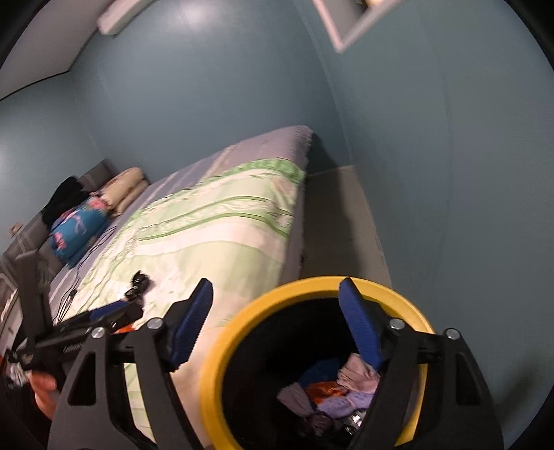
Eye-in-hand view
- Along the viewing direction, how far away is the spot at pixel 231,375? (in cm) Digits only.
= 23
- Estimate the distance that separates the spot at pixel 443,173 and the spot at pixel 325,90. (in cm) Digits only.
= 147
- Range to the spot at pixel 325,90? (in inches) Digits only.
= 52
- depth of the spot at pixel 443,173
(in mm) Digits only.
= 207
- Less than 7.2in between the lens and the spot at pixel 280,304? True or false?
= false
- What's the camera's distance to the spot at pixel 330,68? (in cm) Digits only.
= 98
